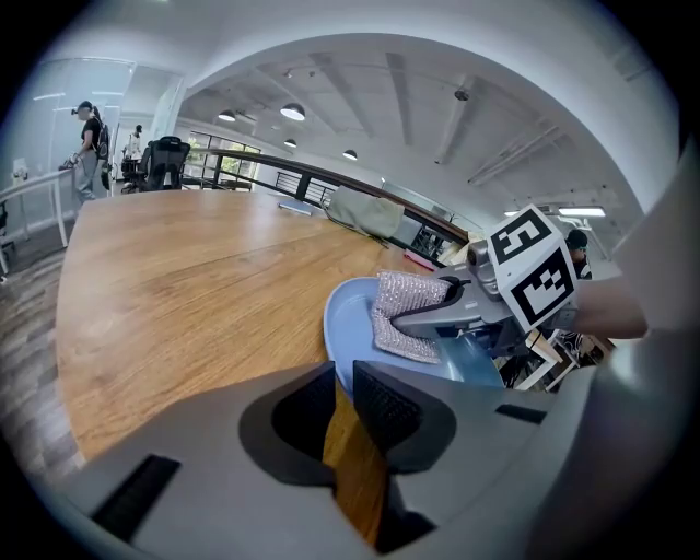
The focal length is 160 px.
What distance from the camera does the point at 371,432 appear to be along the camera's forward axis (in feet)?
0.26

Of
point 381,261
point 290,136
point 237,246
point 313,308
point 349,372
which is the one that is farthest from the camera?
point 290,136

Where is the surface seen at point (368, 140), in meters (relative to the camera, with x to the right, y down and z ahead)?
(0.684, -4.403, 4.277)

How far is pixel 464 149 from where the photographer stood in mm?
2937

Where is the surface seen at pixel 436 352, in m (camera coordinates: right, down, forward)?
(0.117, 0.094, 0.187)

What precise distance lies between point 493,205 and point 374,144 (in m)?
4.22

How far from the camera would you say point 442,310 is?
157mm

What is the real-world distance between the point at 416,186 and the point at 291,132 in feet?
15.40

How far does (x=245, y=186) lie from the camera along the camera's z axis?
490.8 cm

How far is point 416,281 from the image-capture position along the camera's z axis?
185mm

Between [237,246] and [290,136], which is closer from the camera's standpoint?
[237,246]

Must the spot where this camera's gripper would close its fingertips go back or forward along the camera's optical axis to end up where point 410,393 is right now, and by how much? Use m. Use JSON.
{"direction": "back", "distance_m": 0.050}

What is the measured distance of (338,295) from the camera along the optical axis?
199 mm

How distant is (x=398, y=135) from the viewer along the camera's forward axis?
376.8 cm

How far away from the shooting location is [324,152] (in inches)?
189.57

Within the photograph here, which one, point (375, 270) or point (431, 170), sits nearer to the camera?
point (375, 270)

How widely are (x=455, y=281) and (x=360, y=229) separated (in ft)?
1.93

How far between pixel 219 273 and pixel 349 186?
0.93m

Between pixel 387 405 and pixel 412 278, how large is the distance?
0.15 m

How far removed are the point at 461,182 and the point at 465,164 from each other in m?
0.58

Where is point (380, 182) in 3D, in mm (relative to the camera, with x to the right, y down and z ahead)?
(1083, -3145, 4800)

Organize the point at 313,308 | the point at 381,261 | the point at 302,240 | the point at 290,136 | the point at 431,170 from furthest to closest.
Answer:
the point at 290,136 > the point at 431,170 > the point at 381,261 > the point at 302,240 > the point at 313,308

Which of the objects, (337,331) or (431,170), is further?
(431,170)

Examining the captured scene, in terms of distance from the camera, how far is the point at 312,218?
63.1 centimetres

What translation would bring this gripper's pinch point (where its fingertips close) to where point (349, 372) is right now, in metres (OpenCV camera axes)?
(-0.005, 0.031, 0.029)

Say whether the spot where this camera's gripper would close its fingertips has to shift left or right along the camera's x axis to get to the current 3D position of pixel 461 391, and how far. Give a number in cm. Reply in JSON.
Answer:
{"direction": "right", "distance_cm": 4.1}

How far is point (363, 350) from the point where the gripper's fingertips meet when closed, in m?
0.06
